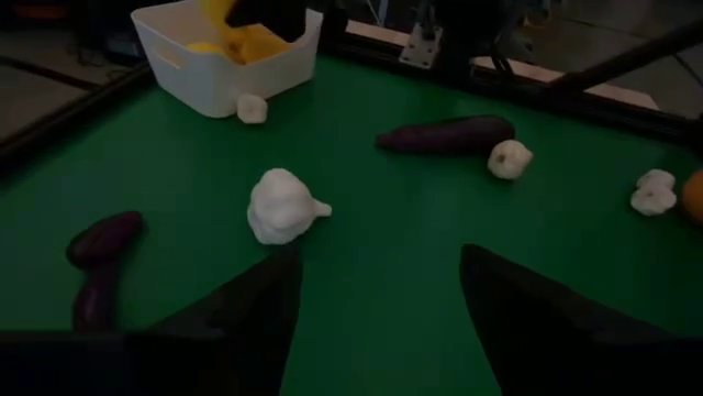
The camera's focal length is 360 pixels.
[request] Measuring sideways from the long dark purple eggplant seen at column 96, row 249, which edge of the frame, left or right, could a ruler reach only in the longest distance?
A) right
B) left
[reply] A)
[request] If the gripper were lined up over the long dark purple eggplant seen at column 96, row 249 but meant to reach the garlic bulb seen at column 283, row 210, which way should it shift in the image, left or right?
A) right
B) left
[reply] A)
